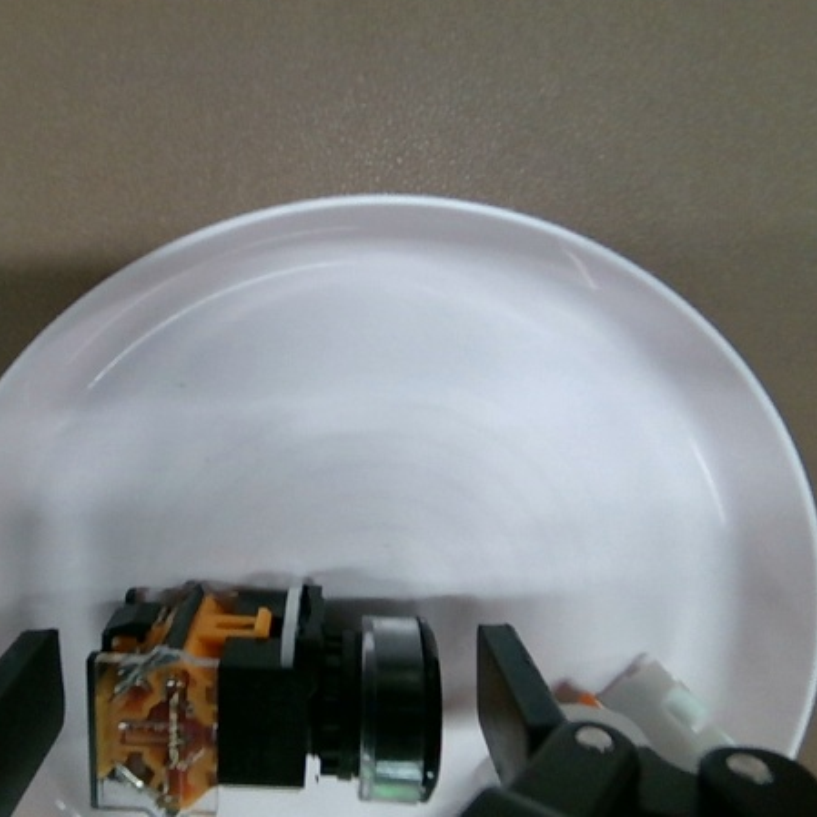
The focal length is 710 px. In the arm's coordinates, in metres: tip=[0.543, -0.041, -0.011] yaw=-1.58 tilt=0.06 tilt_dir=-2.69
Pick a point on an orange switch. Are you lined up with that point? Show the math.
Orange switch: at (257, 710)
Spot straight below the gripper: (268, 639)
Error right in the picture ≈ -0.001 m
Error up in the picture ≈ 0.005 m (measured parallel to the ground, though from here the point appears below the landing spot)
Picture right, in the arm's axes = (cos(yaw), sin(yaw)) = (cos(-1.58), sin(-1.58)) = (-0.009, -1.000)
Picture up, in the arm's axes = (-sin(yaw), cos(yaw)) = (1.000, -0.009)
Move = error right × picture right + error up × picture up = -0.001 × (-0.009, -1.000) + 0.005 × (1.000, -0.009) = (0.005, 0.001) m
New position = tip + move = (0.543, -0.041) + (0.005, 0.001) = (0.548, -0.040) m
Distance to move = √(0.005² + 0.001²) = 0.005 m
Lined up (within 0.02 m)? 0.005 < 0.02, so yes
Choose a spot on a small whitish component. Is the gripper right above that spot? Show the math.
Small whitish component: at (641, 694)
Spot straight below the gripper: (268, 639)
Error right in the picture ≈ 0.084 m
Error up in the picture ≈ -0.009 m
Picture right, in the arm's axes = (cos(yaw), sin(yaw)) = (cos(-1.58), sin(-1.58)) = (-0.009, -1.000)
Picture up, in the arm's axes = (-sin(yaw), cos(yaw)) = (1.000, -0.009)
Move = error right × picture right + error up × picture up = 0.084 × (-0.009, -1.000) + (-0.009) × (1.000, -0.009) = (-0.010, -0.084) m
New position = tip + move = (0.543, -0.041) + (-0.010, -0.084) = (0.533, -0.125) m
Distance to move = √((-0.010)² + (-0.084)²) = 0.085 m
Lined up (within 0.02 m)? 0.085 ≥ 0.02, so no
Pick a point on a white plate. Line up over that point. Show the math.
White plate: at (419, 433)
Spot straight below the gripper: (268, 639)
Error right in the picture ≈ 0.034 m
Error up in the picture ≈ 0.050 m
Picture right, in the arm's axes = (cos(yaw), sin(yaw)) = (cos(-1.58), sin(-1.58)) = (-0.009, -1.000)
Picture up, in the arm's axes = (-sin(yaw), cos(yaw)) = (1.000, -0.009)
Move = error right × picture right + error up × picture up = 0.034 × (-0.009, -1.000) + 0.050 × (1.000, -0.009) = (0.050, -0.034) m
New position = tip + move = (0.543, -0.041) + (0.050, -0.034) = (0.593, -0.075) m
Distance to move = √(0.050² + (-0.034)²) = 0.060 m
Already lined up (within 0.02 m)? 0.060 ≥ 0.02, so no
